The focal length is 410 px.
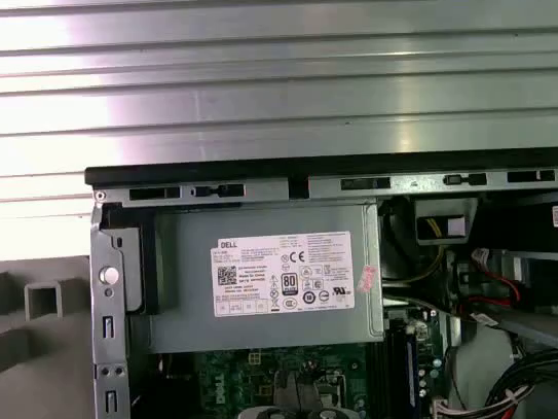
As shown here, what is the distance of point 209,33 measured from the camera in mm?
392

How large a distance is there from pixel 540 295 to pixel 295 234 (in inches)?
7.74

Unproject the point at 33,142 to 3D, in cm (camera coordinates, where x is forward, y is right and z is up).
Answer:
(37.7, -23.1, 6.3)

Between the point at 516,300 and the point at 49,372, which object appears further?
the point at 49,372

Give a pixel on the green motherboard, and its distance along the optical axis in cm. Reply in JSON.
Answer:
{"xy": [252, 371], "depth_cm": 35.6}

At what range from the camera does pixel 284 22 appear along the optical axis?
15.63 inches

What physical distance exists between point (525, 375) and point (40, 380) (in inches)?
16.24

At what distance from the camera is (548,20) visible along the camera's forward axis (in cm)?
41.0

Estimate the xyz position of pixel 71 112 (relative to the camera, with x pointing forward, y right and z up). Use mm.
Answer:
(381, -195, 91)

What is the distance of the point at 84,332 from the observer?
0.36 m

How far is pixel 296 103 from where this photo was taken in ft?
1.29

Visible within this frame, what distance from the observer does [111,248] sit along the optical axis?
207 millimetres

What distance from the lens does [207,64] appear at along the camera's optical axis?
390 mm

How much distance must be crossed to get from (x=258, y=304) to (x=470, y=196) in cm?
13.3

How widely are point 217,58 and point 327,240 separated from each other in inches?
9.67

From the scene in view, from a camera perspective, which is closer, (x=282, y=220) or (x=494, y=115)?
(x=282, y=220)

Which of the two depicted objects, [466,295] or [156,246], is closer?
[156,246]

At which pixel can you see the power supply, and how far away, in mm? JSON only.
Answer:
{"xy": [262, 326], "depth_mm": 221}

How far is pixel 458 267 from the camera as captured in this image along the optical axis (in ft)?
1.20
